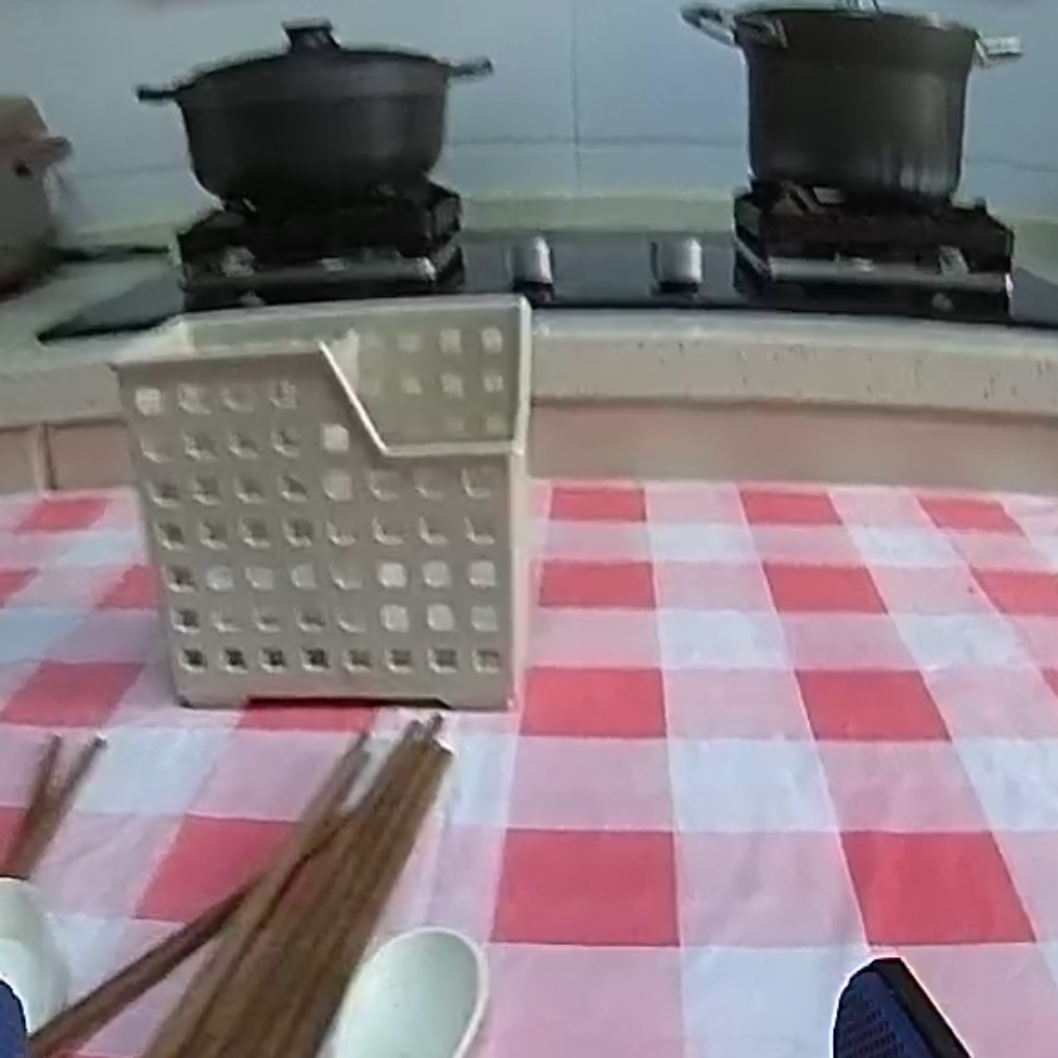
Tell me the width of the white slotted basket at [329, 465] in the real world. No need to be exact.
0.14 metres

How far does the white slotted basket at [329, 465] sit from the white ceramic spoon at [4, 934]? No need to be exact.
0.20 metres

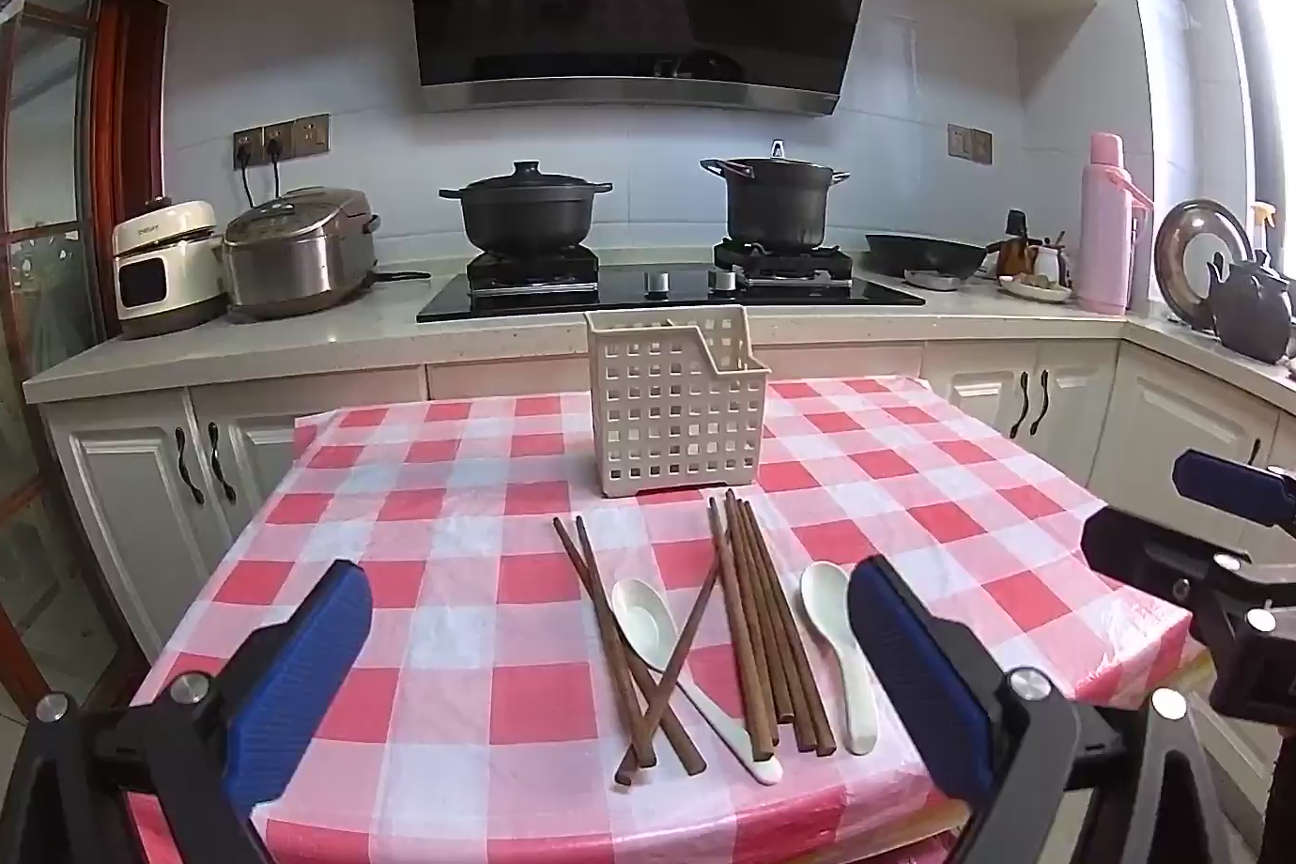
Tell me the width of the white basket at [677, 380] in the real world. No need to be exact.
0.14 metres

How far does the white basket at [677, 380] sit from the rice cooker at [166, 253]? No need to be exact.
0.95 metres

